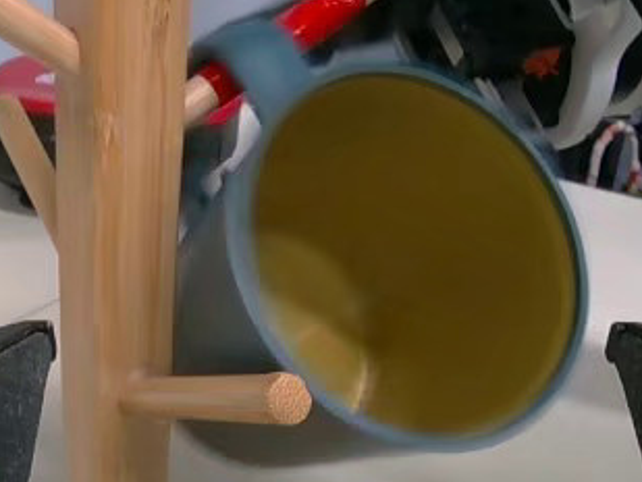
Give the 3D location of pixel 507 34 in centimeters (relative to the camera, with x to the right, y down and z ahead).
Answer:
(5.7, -6.3, 26.1)

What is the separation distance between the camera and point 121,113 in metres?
0.168

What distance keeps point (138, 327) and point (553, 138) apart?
17.2 cm

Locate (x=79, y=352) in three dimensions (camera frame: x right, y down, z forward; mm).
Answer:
(-56, 26, 187)

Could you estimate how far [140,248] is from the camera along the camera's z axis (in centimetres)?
18.0

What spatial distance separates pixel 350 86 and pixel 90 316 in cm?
8.1

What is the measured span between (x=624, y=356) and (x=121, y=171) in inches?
4.30

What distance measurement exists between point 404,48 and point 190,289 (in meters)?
0.128

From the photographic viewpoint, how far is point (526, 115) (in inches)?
11.35

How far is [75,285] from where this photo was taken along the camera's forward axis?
0.181 metres

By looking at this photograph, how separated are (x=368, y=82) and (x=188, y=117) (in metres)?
0.044

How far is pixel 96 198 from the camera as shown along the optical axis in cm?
17.1

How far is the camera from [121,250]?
178mm

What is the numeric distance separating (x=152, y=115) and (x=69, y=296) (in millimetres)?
46

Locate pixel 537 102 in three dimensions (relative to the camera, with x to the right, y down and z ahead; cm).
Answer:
(7.2, -4.6, 28.6)

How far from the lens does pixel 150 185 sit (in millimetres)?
177

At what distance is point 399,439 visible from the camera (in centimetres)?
17.3

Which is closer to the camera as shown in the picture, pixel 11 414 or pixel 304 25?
pixel 11 414

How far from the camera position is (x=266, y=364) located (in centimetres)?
16.6
